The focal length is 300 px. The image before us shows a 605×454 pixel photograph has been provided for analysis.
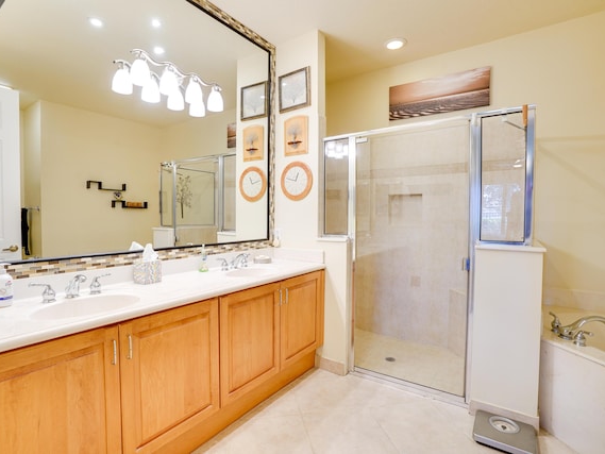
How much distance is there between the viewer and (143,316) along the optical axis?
4.04ft

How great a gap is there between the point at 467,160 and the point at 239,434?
2552 millimetres

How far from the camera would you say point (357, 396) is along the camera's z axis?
213cm

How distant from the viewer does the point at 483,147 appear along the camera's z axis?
1993mm

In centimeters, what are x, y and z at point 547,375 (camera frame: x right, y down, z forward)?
(147, 90, 183)

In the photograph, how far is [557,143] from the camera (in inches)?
96.0

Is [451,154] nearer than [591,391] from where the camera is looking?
No

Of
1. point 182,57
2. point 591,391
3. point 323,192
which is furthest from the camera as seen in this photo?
point 323,192

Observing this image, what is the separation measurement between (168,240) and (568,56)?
332 cm

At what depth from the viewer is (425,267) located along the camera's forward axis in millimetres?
2860

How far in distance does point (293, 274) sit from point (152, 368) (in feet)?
3.44

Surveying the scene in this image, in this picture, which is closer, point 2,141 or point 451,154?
point 2,141

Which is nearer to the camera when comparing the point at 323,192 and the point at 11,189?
the point at 11,189

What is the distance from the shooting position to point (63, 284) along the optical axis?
1.45 m

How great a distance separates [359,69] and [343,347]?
2744 mm

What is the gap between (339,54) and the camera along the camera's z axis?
9.37 feet

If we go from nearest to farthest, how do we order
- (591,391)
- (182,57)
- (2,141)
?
(2,141) → (591,391) → (182,57)

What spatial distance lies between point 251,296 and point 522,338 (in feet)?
5.36

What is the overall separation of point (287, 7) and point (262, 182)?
131 cm

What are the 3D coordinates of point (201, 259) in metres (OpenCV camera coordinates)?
(-0.72, 0.23, 2.09)

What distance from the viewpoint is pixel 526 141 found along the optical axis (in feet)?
6.05

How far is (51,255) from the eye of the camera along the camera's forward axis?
1.46 metres

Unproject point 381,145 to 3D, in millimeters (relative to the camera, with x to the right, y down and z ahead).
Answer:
(749, -784, 2876)
